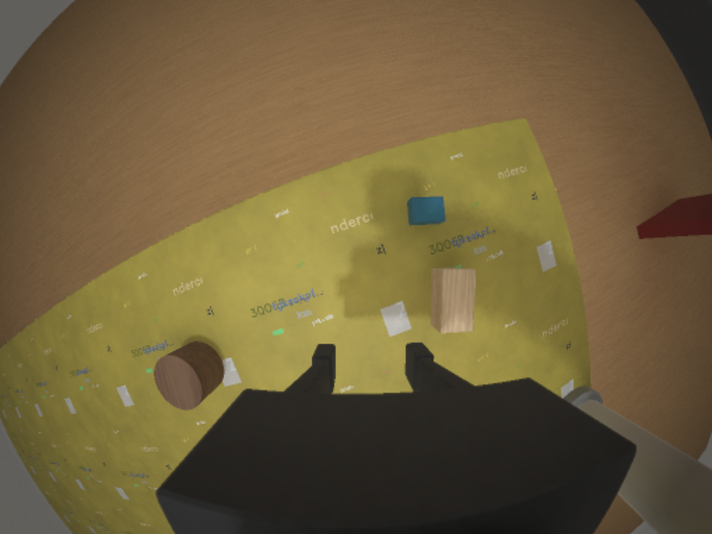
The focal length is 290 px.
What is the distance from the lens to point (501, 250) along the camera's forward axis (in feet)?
0.84

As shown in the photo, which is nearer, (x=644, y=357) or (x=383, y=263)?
(x=383, y=263)

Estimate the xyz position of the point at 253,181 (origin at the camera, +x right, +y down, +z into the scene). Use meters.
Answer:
(-0.434, -0.365, 1.125)

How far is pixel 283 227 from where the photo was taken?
0.25 m

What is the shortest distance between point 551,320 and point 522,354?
5.1 cm

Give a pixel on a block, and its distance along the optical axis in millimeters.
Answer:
(452, 299), 222 millimeters

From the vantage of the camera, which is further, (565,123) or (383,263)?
(565,123)

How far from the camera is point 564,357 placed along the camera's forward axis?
0.26 m

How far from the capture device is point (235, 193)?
1.12 m

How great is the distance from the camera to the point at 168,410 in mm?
256

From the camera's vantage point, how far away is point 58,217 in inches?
43.60

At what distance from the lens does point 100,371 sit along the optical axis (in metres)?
0.25

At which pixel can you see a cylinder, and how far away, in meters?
(189, 375), 0.206 meters

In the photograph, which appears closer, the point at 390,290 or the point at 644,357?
the point at 390,290

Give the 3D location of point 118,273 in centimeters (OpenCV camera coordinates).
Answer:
(-27.6, 0.7, 25.2)

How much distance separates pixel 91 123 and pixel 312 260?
6.767 feet

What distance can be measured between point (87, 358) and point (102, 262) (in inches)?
52.60

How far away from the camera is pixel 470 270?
22.1 centimetres

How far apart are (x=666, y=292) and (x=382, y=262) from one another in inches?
94.51
